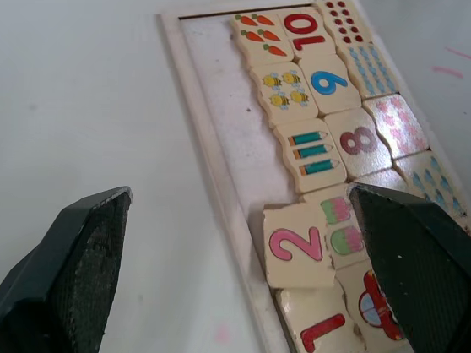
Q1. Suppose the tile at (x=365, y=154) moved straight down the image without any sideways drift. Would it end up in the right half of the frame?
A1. yes

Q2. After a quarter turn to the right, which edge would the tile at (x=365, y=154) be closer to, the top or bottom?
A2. bottom

